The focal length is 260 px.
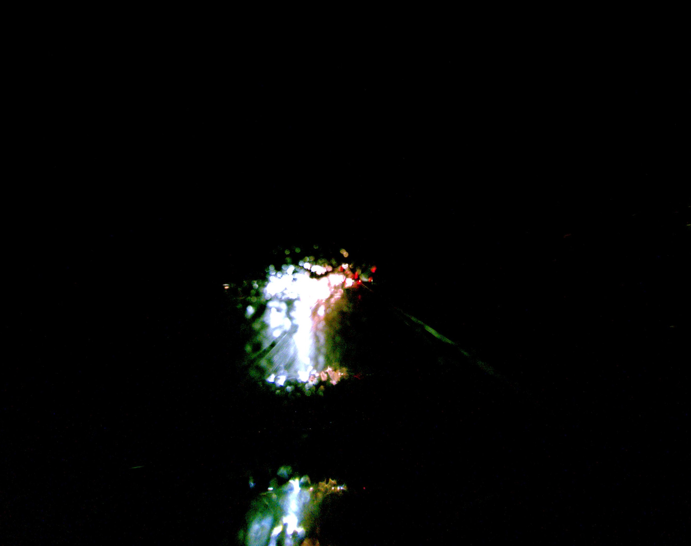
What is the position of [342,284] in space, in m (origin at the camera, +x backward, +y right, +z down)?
(-22.61, -0.64, 1.14)

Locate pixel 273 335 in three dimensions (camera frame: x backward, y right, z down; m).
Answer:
(-6.54, -1.93, 1.60)

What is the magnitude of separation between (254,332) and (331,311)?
3837 millimetres

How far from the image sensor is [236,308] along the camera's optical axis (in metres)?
11.2

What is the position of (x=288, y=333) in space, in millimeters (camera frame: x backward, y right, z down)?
(-6559, -1581, 1558)

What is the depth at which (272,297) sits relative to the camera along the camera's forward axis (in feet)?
51.1

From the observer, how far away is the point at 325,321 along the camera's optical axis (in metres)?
8.21

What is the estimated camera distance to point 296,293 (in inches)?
623

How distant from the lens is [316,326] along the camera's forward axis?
744cm

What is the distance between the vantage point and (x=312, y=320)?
8.47 metres

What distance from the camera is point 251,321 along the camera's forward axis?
326 inches

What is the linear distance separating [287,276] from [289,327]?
29.8ft

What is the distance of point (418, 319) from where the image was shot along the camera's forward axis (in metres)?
8.06

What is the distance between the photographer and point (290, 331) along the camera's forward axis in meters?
6.86
